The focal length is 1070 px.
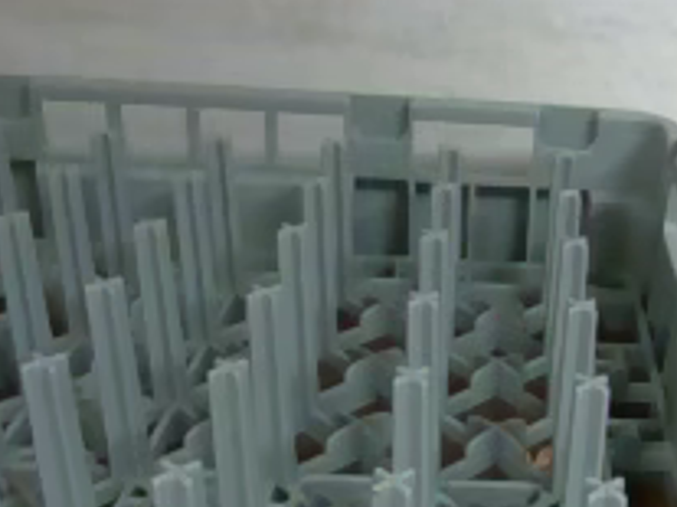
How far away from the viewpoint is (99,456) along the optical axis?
1.372 feet

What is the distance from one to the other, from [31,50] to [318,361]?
286 millimetres

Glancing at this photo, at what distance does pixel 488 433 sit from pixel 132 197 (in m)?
0.250

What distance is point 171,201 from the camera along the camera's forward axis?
56.2 cm

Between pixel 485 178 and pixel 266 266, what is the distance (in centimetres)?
12.3

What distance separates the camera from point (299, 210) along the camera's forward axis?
1.864ft

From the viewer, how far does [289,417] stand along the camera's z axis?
0.405 metres

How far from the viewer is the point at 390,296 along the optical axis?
53.8 centimetres

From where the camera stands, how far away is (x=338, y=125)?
1.894 ft

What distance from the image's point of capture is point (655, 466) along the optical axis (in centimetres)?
40.3

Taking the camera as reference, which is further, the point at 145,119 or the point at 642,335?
the point at 145,119

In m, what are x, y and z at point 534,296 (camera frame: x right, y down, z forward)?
(0.099, 0.021, 0.533)

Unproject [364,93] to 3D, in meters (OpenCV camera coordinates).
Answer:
(0.016, -0.081, 0.568)

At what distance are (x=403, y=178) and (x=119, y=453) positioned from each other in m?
0.228

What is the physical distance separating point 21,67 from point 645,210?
366 millimetres

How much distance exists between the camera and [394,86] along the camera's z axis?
0.615 m

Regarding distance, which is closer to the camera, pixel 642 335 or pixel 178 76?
pixel 642 335

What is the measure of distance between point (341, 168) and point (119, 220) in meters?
0.113

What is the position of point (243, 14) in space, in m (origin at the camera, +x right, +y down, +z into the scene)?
(-0.048, -0.128, 0.621)

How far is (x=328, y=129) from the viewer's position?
0.578m
